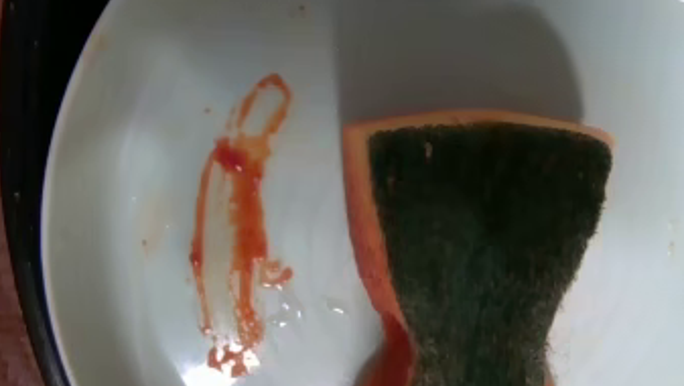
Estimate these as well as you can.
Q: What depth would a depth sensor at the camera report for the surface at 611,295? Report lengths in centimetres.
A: Estimated at 16.8 centimeters.
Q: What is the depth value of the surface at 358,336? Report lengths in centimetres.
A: About 16.5 centimeters from the camera.
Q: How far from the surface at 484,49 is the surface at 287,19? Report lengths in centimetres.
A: About 4.6 centimeters apart.
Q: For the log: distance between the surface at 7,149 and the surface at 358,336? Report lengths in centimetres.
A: About 9.4 centimeters apart.
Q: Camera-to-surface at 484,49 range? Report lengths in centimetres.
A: About 15.7 centimeters.
